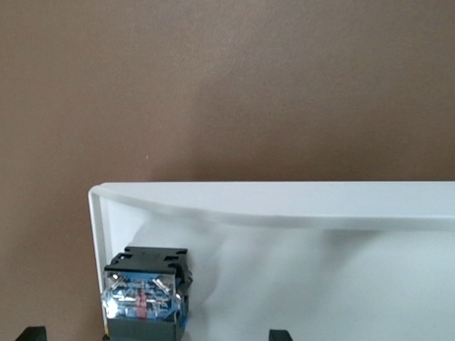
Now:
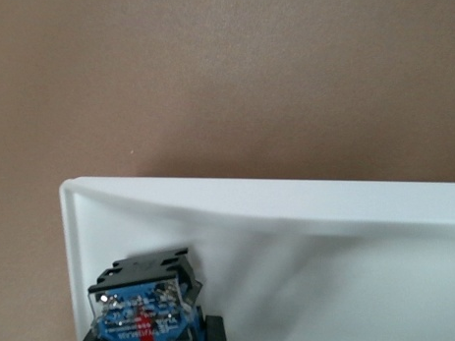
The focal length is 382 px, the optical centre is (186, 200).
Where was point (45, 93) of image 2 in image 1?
[67, 106]
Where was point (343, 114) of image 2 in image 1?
[340, 119]
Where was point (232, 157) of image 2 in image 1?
[239, 160]
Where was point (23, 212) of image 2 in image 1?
[48, 215]
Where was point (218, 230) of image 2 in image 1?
[227, 227]
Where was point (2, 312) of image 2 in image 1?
[30, 307]
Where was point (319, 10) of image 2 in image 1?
[315, 25]
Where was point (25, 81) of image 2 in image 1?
[48, 95]
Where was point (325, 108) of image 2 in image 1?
[323, 114]
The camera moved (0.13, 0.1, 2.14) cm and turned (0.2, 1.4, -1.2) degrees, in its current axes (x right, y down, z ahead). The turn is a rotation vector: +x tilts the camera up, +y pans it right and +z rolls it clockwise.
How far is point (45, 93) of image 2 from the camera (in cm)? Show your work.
Match in image 1: (67, 106)
Lens distortion: small
Corrected for the turn = (67, 106) rotated by (-0.2, -1.4, 1.2) degrees = (59, 104)
Parallax in x = 59 - 45 = 14 px
Pixels from centre = 59 - 186 = -127 px
Depth = (focal length * move right - pixels from centre * move ahead) / parallax = (382 * 0.13 - (-127) * 2.14) / 14 = (49.66 - (-271.78)) / 14 = 321.44 / 14 = 23.0 cm
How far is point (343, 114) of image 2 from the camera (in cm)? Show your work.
Match in image 1: (340, 119)
Lens distortion: small
Corrected for the turn = (340, 119) rotated by (-0.2, -1.4, 1.2) degrees = (331, 124)
Parallax in x = 331 - 343 = -12 px
Pixels from centre = 331 - 186 = 145 px
Depth = (focal length * move right - pixels from centre * move ahead) / parallax = (382 * 0.13 - 145 * 2.14) / (-12) = (49.66 - 310.3) / (-12) = -260.64 / (-12) = 21.7 cm
